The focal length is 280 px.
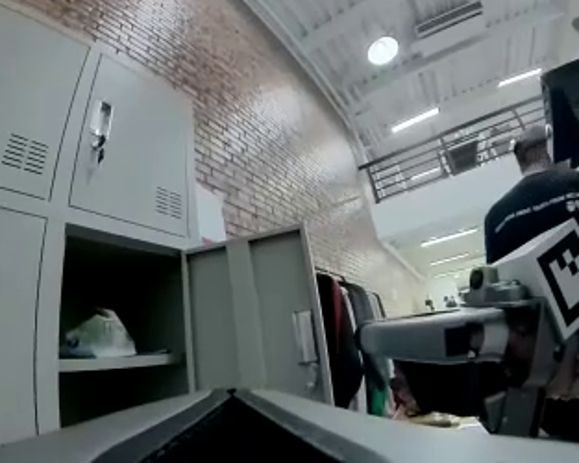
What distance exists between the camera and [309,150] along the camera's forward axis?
3.12 meters

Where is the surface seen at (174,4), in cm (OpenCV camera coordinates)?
(-76.9, -176.7, 172.4)

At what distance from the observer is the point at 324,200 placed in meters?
2.99

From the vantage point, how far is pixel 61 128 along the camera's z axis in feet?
1.24

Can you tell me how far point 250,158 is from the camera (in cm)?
187.2

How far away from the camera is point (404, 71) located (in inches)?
200.55

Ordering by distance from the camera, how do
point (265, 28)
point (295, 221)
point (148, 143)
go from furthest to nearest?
1. point (265, 28)
2. point (295, 221)
3. point (148, 143)

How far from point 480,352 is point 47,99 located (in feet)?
2.21

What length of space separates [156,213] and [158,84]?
395 mm

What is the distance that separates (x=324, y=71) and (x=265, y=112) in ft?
11.41

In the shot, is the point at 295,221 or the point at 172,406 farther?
the point at 295,221

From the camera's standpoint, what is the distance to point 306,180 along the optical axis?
2.67 m

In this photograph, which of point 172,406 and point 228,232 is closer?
point 172,406

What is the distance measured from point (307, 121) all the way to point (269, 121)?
1.26 meters

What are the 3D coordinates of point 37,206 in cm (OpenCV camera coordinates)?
(-36.6, -4.8, 31.0)

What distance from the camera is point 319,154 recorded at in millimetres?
3382

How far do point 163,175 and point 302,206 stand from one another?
1.87m

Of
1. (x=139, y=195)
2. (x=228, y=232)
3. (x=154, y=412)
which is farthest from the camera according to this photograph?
(x=228, y=232)

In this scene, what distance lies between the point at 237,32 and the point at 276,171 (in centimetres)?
172.9

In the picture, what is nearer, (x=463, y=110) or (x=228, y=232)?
(x=228, y=232)

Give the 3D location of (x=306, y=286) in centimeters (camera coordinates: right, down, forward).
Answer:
(3.1, 9.5, 48.8)

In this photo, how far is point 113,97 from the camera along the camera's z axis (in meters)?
0.51

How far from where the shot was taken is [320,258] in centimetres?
240.1
